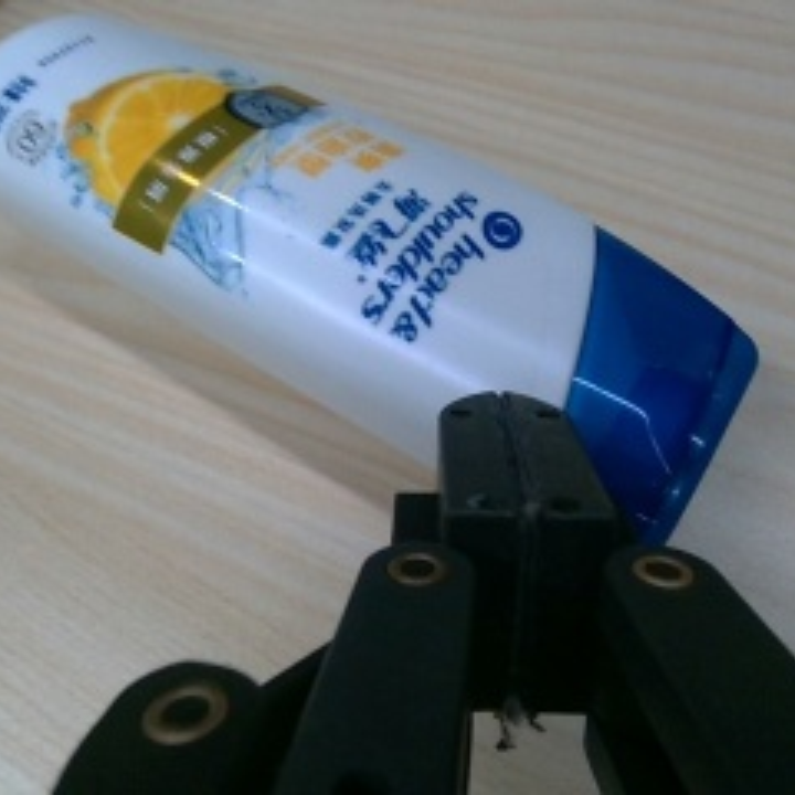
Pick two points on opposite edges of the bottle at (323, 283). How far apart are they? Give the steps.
Physical size ≈ 5.1 cm
Edges: (277, 377), (400, 131)
Apparent size = sqrt((400 - 277)^2 + (377 - 131)^2) = 275 px
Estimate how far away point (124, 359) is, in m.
0.158
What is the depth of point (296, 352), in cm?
12.7
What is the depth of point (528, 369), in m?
0.098
